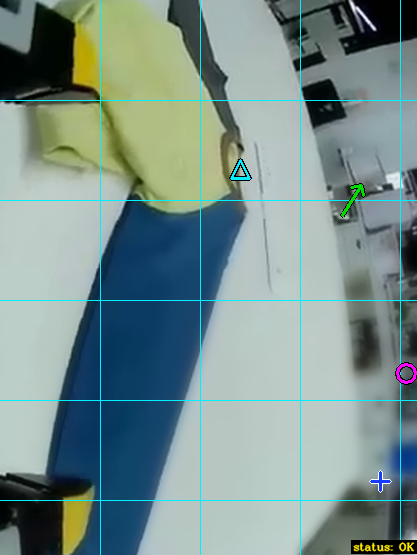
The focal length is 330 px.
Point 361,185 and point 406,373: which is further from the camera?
point 406,373
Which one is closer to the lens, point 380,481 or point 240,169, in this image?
point 240,169
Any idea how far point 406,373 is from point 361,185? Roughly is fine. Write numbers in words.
four hundred ten centimetres
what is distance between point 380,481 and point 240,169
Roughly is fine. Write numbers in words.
two hundred twenty-seven centimetres
